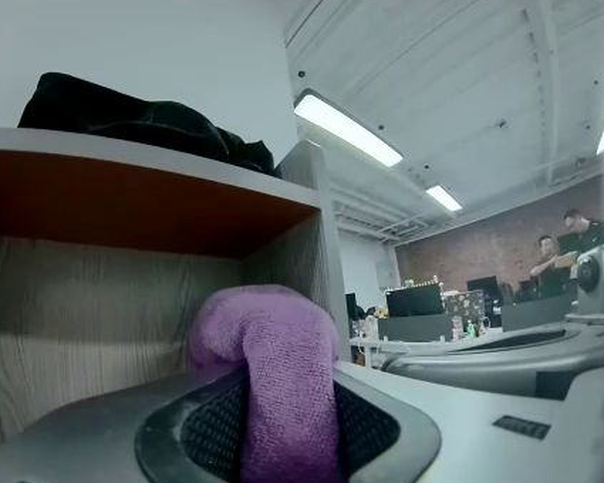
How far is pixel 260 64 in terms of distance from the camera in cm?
37.1

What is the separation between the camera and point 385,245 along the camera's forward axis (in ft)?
16.287

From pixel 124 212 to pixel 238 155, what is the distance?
90mm

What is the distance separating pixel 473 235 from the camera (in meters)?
3.902

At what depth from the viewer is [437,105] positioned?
1793mm

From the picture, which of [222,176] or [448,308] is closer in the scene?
[222,176]

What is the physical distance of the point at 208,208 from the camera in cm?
11.2

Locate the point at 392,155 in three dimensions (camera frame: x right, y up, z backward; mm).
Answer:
(855, 808, -1885)

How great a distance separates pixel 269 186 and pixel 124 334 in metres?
0.174

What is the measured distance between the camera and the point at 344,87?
1.634 metres

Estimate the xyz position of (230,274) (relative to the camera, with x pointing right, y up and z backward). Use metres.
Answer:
(-0.075, -0.035, -0.217)

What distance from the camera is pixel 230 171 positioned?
9.7 cm

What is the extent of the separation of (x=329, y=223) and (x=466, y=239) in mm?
5207

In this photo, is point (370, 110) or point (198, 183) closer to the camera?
point (198, 183)

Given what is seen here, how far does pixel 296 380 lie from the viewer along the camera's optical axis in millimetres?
71

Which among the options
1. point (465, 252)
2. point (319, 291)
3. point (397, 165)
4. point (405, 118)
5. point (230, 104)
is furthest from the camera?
point (465, 252)

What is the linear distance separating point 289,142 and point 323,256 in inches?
10.94

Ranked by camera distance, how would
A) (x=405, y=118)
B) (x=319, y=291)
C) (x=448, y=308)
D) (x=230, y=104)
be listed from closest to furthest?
(x=319, y=291) → (x=230, y=104) → (x=448, y=308) → (x=405, y=118)

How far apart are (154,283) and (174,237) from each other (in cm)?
5.7

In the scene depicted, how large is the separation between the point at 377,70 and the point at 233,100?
182.2 centimetres

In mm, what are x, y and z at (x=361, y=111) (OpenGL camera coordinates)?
(588, 1259, -1891)

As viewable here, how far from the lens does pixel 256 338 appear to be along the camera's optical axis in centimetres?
8.0

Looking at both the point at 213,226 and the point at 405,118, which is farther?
the point at 405,118
